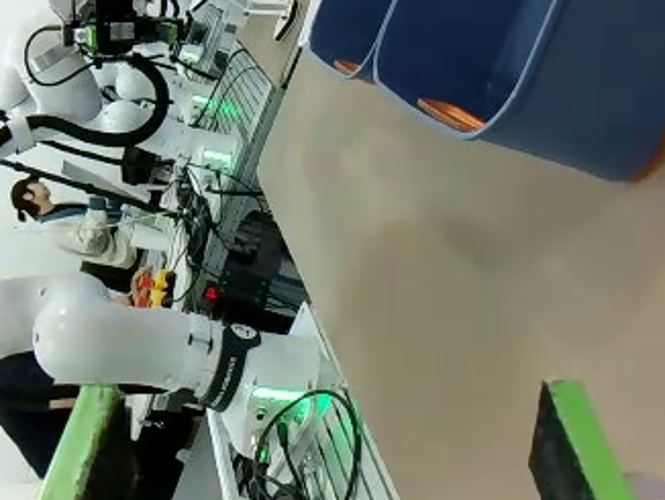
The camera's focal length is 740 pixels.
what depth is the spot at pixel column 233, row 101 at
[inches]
Looks like 96.0 inches.
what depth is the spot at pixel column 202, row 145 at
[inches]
Looks like 90.6 inches.
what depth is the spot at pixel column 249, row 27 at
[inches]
Looks like 97.4 inches.
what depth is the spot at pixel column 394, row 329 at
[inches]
Looks like 21.7 inches.
